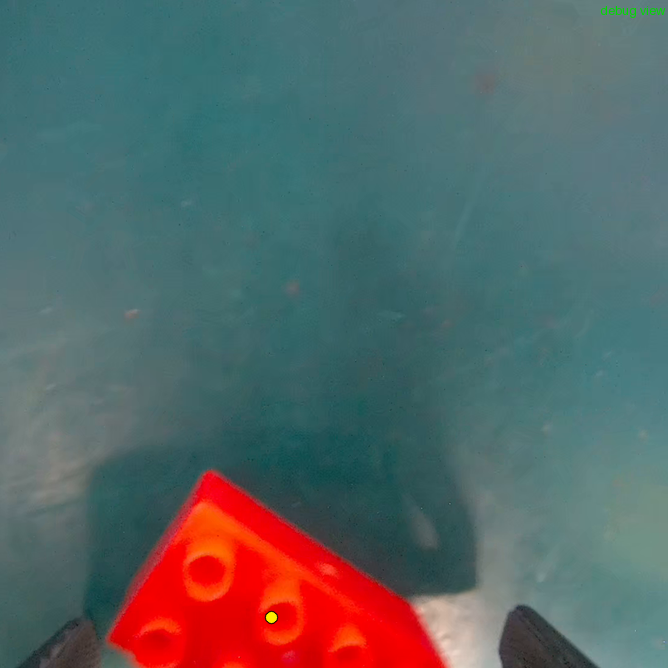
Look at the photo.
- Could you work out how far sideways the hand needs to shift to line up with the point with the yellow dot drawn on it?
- left: 0.4 cm
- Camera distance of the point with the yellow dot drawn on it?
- 8.1 cm
